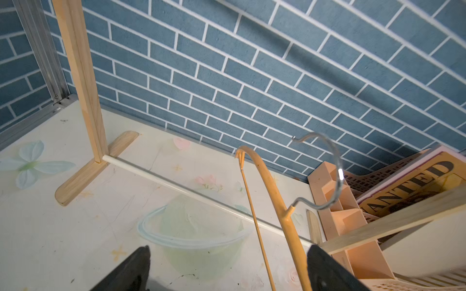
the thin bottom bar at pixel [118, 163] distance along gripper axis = 27.2 centimeters
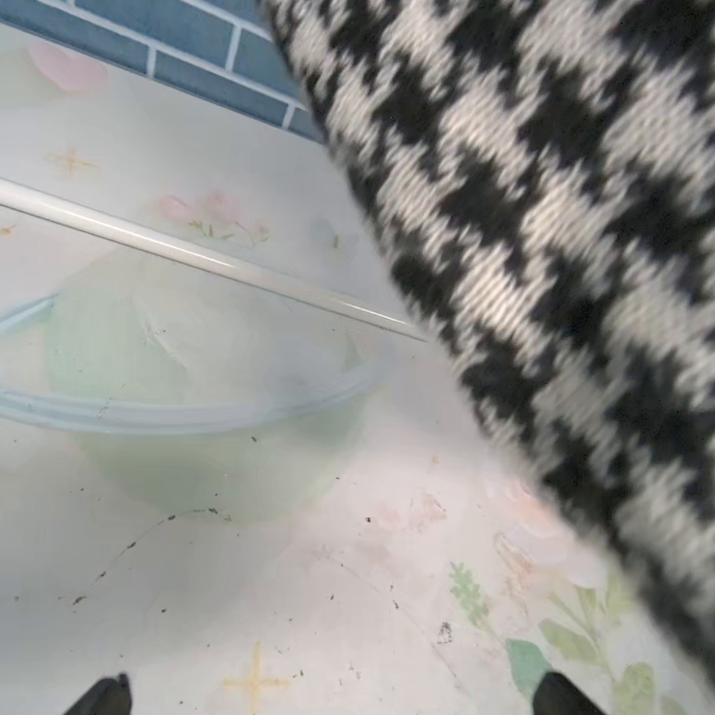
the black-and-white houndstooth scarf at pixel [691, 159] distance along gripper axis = 2.4 centimeters
